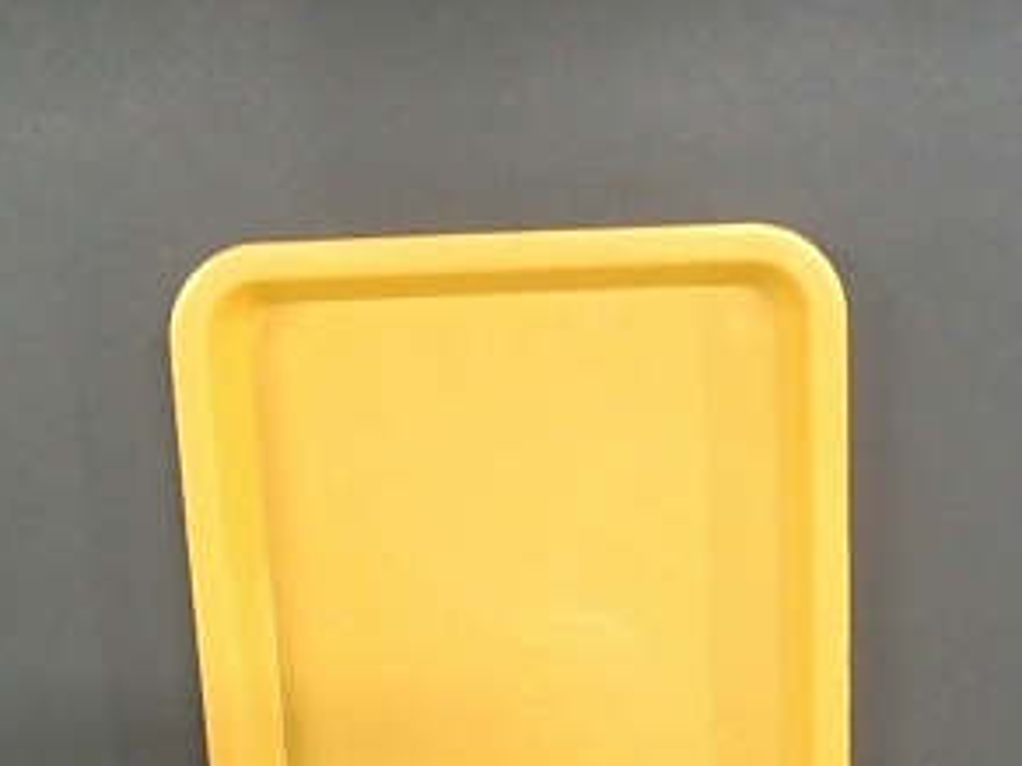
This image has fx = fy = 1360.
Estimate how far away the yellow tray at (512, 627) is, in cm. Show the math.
Physical size: about 26.6 cm
Edges: (199, 639), (850, 619)
Size in the image = sqrt((850 - 199)^2 + (639 - 619)^2) = 651 px
Depth = focal length * physical size / size in the image = 1360 * 26.6 / 651 = 55.6 cm
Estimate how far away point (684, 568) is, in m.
0.571
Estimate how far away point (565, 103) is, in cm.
54.1
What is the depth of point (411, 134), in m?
0.545
